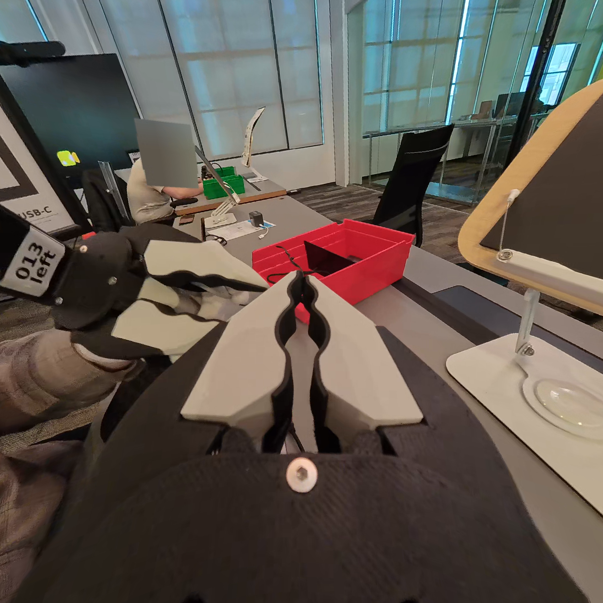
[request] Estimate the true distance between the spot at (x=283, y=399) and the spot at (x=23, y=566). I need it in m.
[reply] 0.32
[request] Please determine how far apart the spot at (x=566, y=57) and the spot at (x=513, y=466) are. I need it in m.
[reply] 5.98
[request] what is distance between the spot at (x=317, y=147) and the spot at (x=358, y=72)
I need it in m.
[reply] 1.23
